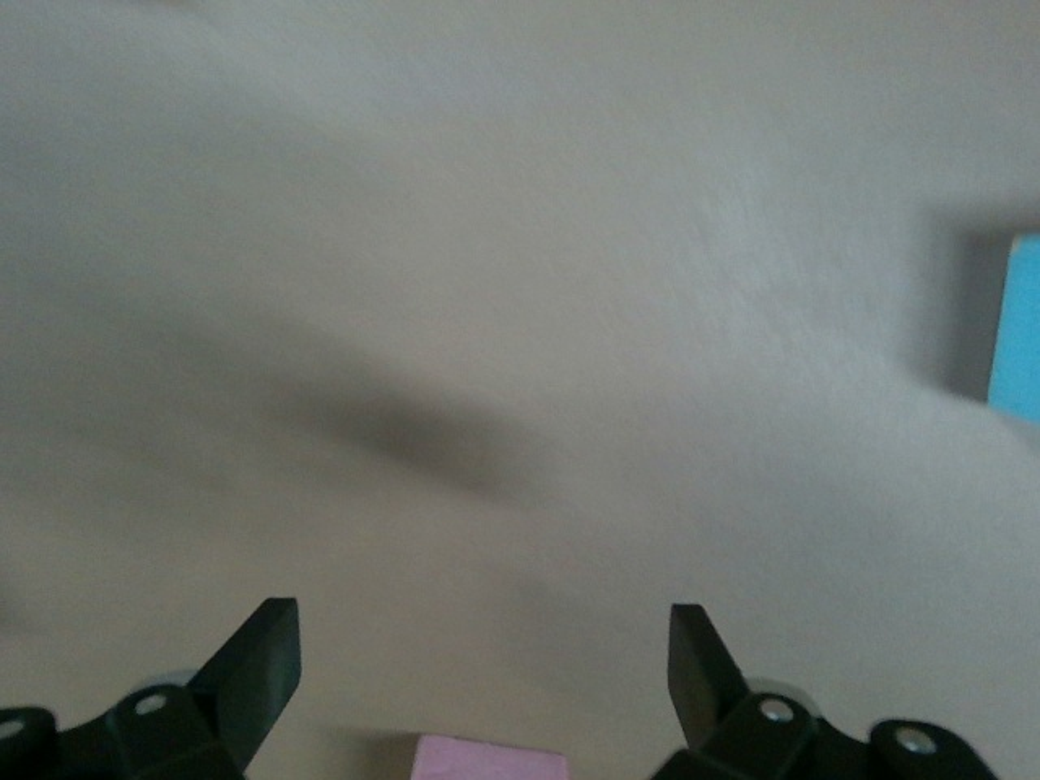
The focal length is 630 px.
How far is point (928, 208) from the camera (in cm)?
21.4
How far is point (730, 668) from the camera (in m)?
0.120
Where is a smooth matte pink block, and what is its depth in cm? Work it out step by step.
Position in the image: (442, 756)
Edge pixels: (416, 757), (564, 757)
Size in pixels = 564 − 416 = 148 px
True size ≈ 6.4 cm
Depth = focal length × true size / size in pixels = 630 × 6.4 / 148 = 27.2 cm
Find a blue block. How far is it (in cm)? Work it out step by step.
Position in the image: (1016, 358)
Edge pixels: (1013, 247), (1013, 413)
Size in pixels = 413 − 247 = 166 px
True size ≈ 6.2 cm
Depth = focal length × true size / size in pixels = 630 × 6.2 / 166 = 23.5 cm
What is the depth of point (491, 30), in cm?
19.3
